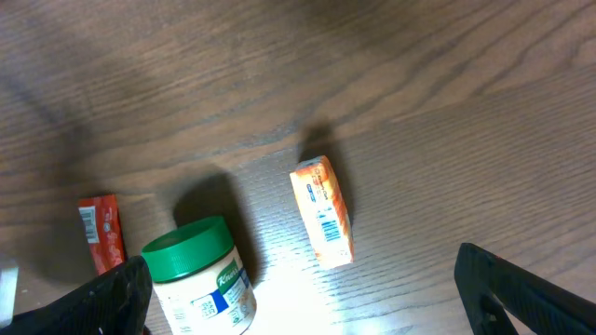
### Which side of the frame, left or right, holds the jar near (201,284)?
left

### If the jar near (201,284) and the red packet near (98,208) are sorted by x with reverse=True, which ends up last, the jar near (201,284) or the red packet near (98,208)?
the red packet

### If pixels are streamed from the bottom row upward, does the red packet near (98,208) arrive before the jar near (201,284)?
no

